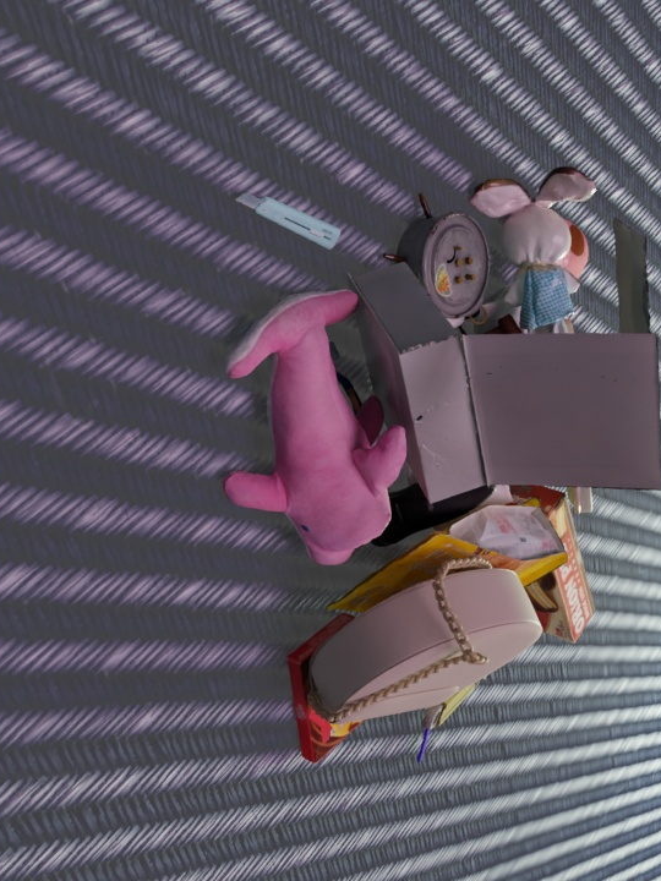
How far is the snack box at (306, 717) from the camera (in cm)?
115.9
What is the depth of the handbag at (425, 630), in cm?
109.3
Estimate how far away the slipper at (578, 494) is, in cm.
131.7
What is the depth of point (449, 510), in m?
1.10
